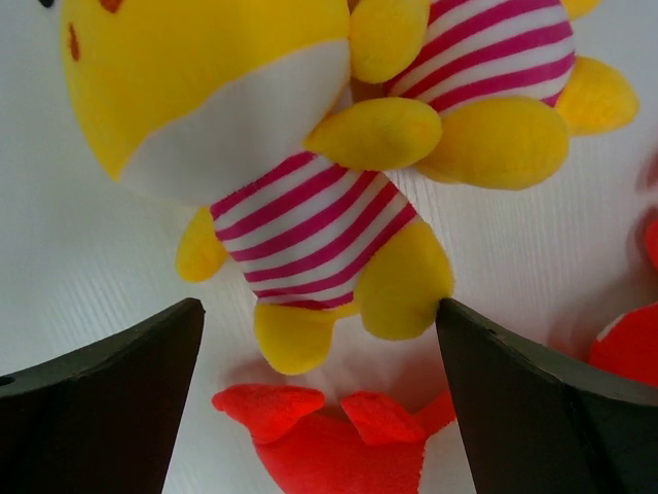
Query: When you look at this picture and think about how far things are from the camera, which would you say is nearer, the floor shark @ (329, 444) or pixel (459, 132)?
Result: pixel (459, 132)
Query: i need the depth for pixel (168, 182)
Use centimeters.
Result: about 14.3 centimeters
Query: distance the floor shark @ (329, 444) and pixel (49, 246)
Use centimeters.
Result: about 18.3 centimeters
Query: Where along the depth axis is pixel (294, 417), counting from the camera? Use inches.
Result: about 8.2 inches
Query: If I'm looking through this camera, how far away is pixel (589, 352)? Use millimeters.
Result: about 250 millimeters
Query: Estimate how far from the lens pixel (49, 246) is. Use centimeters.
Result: about 21.2 centimeters
